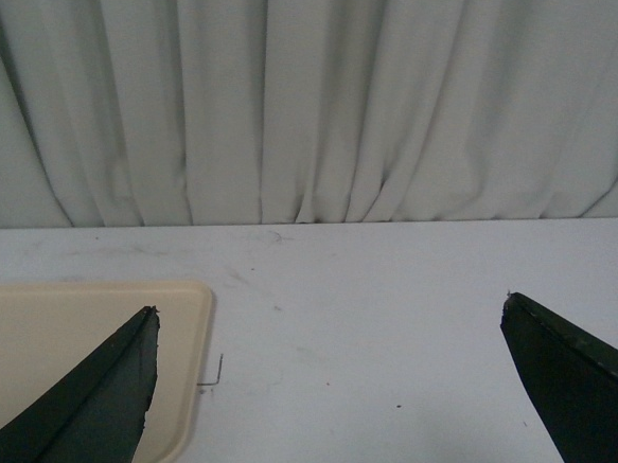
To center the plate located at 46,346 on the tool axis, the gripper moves 9.7 inches to the left and 10.3 inches down.
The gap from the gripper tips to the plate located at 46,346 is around 16.6 inches.
